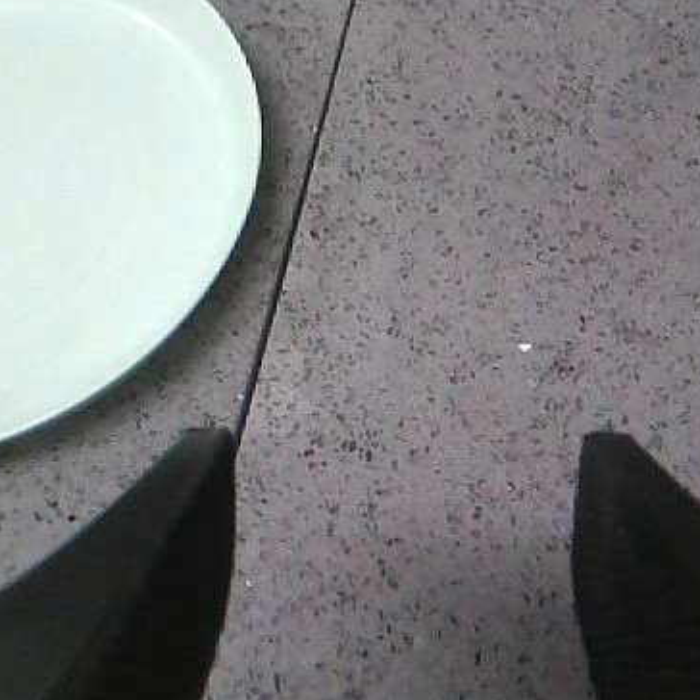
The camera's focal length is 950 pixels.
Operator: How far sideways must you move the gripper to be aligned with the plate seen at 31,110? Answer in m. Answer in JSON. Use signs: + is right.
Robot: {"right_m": -0.118}
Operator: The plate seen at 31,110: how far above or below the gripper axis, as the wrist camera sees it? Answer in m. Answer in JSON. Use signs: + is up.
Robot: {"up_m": 0.006}
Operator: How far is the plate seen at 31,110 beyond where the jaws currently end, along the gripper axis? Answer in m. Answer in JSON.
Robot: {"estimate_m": 0.202}
